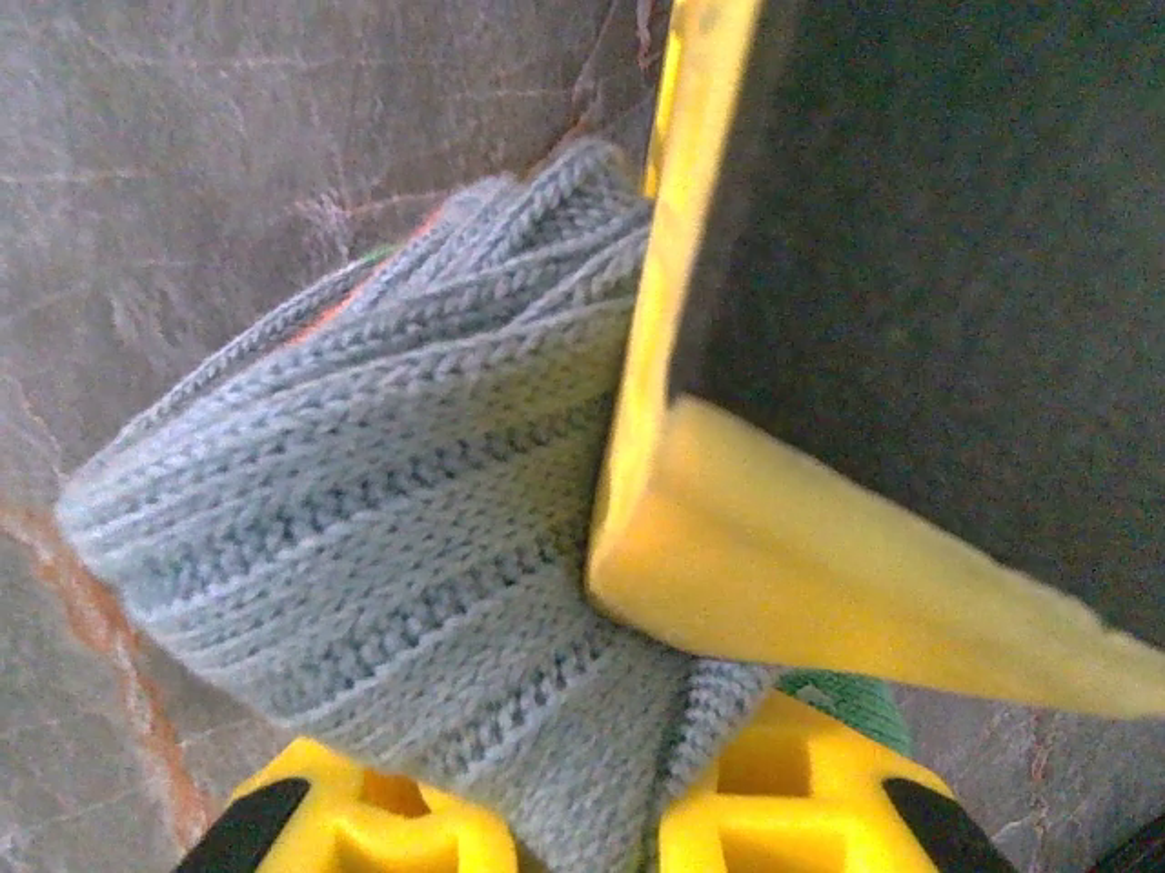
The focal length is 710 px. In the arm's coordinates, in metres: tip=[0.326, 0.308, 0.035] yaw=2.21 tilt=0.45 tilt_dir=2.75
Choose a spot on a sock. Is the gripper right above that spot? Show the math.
Sock: at (341, 519)
Spot straight below the gripper: (543, 628)
Error right in the picture ≈ -0.031 m
Error up in the picture ≈ 0.038 m
Picture right, in the arm's axes = (cos(yaw), sin(yaw)) = (cos(2.21), sin(2.21)) = (-0.597, 0.803)
Picture up, in the arm's axes = (-sin(yaw), cos(yaw)) = (-0.803, -0.597)
Move = error right · picture right + error up · picture up = -0.031 · (-0.597, 0.803) + 0.038 · (-0.803, -0.597) = (-0.012, -0.048) m
Target = tip + move = (0.326, 0.308) + (-0.012, -0.048) = (0.314, 0.260) m
Length of the move = √((-0.012)² + (-0.048)²) = 0.049 m
Lined up (within 0.02 m)? 0.049 ≥ 0.02, so no
